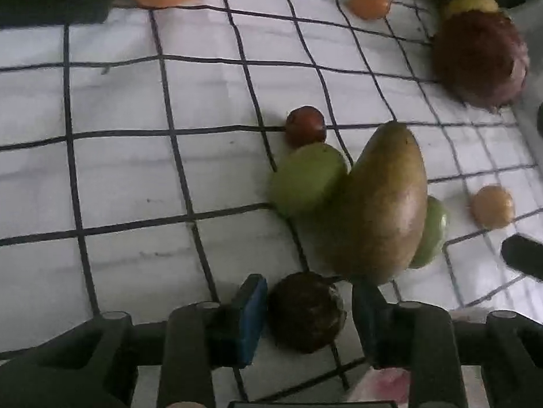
Query: Could you tell me the width of the small dark brown fruit at pixel [307, 314] in inches?
Result: Around 1.1 inches across.
Query: checking depth order, the small red fruit at pixel [306, 127] or the brown mango nearer the camera?
Result: The brown mango is closest.
Query: Estimate, in the real 3D scene, the distance from the small red fruit at pixel [306, 127] to the small dark brown fruit at pixel [307, 314]. I need it in inches.
Result: About 3.2 inches, straight-line.
